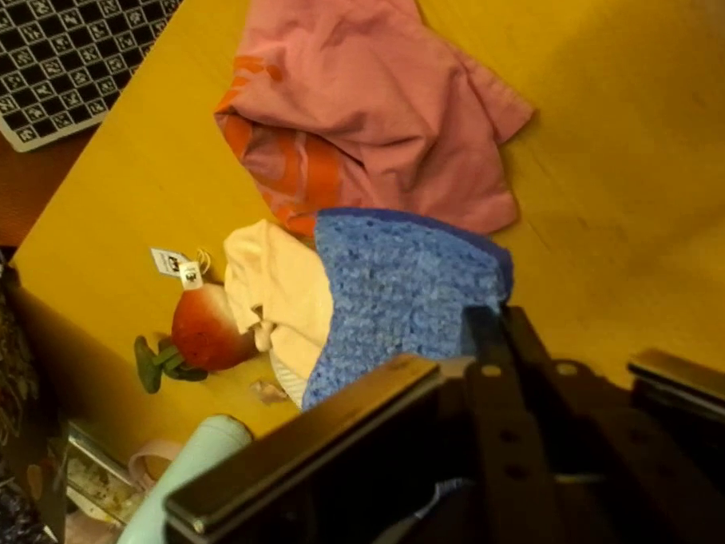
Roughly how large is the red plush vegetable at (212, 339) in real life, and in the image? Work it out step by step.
Physical size ≈ 8.4 cm
Edges: (182, 291), (230, 367)
Size in the image = √((230 - 182)² + (367 - 291)²) = 90 px
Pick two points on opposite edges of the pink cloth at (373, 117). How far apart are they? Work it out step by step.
Physical size ≈ 19.1 cm
Edges: (215, 117), (529, 117)
Size in the image = 529 - 215 = 314 px
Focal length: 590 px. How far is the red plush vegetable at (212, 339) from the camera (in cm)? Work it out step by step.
Distance = focal length × physical size / size in the image = 590 × 8.4 / 90 = 55.1 cm
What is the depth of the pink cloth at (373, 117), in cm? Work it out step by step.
Distance = focal length × physical size / size in the image = 590 × 19.1 / 314 = 35.9 cm
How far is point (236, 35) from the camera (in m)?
0.41
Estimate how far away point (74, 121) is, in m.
0.66
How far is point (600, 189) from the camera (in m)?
0.39
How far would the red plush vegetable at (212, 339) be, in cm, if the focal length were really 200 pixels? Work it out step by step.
Distance = focal length × physical size / size in the image = 200 × 8.4 / 90 = 18.7 cm
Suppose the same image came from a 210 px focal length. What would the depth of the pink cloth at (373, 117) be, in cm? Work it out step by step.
Distance = focal length × physical size / size in the image = 210 × 19.1 / 314 = 12.8 cm
